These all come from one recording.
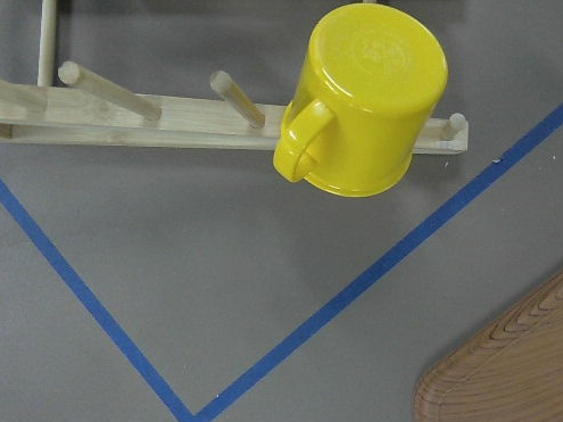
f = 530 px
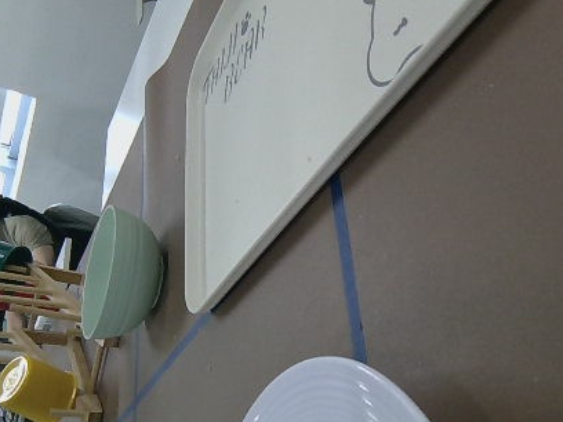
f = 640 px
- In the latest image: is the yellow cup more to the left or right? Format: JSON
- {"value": "left"}
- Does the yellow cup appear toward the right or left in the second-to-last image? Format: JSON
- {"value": "right"}
